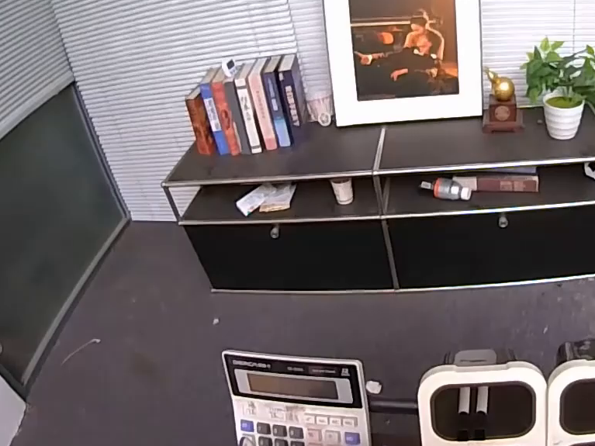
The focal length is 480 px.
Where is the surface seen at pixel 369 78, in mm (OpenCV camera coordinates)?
(229, -475, 1513)

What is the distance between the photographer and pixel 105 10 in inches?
67.10

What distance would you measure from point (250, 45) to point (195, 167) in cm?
46.9

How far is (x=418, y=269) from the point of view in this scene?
1976 mm

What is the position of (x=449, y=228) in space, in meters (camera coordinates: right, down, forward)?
(0.568, 0.025, 1.740)

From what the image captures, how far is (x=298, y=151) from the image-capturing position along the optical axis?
1.57 meters

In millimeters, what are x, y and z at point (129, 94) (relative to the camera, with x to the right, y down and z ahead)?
(-755, -509, 1940)

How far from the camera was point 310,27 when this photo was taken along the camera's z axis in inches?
59.90

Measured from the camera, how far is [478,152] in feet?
4.55

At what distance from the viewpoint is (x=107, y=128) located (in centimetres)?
207.7

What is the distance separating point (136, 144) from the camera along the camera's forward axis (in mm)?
2110

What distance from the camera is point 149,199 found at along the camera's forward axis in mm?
2306

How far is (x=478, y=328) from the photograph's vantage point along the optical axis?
145.3cm
